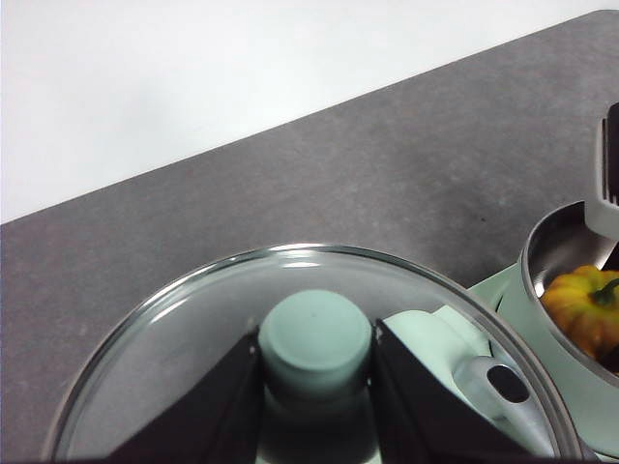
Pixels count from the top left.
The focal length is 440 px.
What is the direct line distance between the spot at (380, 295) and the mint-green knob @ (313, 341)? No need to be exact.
7cm
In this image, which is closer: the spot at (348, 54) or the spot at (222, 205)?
the spot at (222, 205)
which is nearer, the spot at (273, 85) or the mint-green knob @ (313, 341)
the mint-green knob @ (313, 341)
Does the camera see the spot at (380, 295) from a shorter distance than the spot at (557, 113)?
yes
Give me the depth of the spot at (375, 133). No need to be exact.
61cm
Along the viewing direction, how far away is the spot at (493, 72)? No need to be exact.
70cm
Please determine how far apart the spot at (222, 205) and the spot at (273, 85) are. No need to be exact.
18cm
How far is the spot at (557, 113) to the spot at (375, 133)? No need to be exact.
26cm
